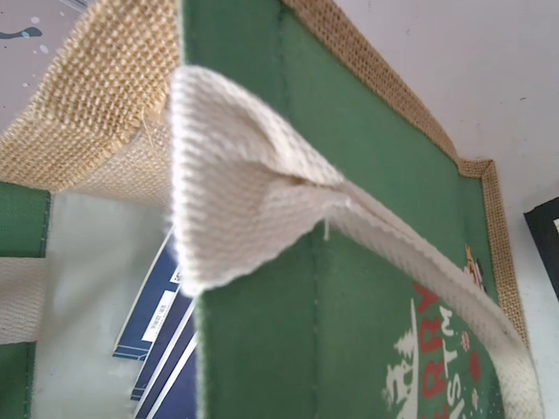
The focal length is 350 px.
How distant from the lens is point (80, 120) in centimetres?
14.2

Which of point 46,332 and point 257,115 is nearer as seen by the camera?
point 257,115

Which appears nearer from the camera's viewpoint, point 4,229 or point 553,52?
point 4,229

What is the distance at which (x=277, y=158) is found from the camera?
66mm

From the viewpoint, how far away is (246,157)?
0.209 feet

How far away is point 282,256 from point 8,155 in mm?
143

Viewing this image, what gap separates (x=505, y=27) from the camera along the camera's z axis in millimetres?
250

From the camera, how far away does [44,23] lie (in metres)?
0.704

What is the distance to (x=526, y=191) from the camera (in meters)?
0.221

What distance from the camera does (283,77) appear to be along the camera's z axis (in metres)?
0.082

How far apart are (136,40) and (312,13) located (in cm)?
4.6

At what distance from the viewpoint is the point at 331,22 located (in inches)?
3.87

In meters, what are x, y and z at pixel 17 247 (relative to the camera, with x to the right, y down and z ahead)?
(-0.113, 0.018, 0.189)

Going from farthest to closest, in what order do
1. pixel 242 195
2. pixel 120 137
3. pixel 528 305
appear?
pixel 528 305
pixel 120 137
pixel 242 195

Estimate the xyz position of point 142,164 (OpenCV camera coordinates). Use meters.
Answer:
(-0.056, -0.017, 0.172)

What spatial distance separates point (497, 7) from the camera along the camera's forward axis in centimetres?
25.6

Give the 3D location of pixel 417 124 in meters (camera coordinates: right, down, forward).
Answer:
(0.056, -0.032, 0.136)

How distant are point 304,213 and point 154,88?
0.077 metres

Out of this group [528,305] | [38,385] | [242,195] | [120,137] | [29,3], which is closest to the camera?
[242,195]

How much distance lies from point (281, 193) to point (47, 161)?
0.444 feet

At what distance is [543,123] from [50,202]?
0.976 feet

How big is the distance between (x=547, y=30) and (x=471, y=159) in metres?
0.100

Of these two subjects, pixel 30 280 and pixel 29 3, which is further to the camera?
pixel 29 3
